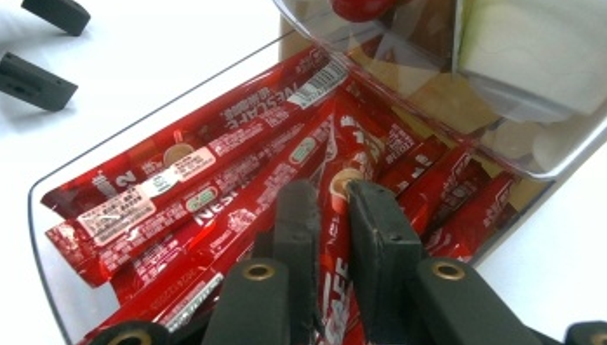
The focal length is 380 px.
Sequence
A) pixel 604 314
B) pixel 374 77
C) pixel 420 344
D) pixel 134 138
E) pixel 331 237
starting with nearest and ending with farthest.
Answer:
pixel 420 344, pixel 331 237, pixel 374 77, pixel 604 314, pixel 134 138

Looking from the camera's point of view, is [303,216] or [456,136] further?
[456,136]

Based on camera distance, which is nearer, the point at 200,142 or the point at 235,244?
the point at 235,244

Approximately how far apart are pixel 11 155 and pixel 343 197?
21.8cm

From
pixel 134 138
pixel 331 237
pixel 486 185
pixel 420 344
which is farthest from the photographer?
pixel 134 138

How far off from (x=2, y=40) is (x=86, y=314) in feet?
0.79

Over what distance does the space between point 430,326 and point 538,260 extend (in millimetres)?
180

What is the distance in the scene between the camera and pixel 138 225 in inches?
5.54

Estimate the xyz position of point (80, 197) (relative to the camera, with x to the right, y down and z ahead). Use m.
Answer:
(-0.084, 0.010, 0.140)

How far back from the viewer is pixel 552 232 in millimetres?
217

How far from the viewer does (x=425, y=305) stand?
0.06 m

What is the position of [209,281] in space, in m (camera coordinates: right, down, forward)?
(-0.032, 0.037, 0.125)

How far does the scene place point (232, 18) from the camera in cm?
32.9

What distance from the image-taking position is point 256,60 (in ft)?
0.97

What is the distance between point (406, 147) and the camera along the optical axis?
0.524 ft

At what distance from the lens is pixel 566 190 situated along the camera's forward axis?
238 millimetres

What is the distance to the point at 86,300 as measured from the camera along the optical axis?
0.560ft

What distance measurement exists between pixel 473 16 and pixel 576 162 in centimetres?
4.5

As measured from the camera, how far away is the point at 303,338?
7.3 cm

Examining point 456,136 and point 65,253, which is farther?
point 65,253

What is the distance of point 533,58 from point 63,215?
0.16m

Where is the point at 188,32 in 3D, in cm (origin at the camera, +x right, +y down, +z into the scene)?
(-9.5, -11.5, 31.2)

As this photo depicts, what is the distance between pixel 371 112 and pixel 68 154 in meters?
0.18
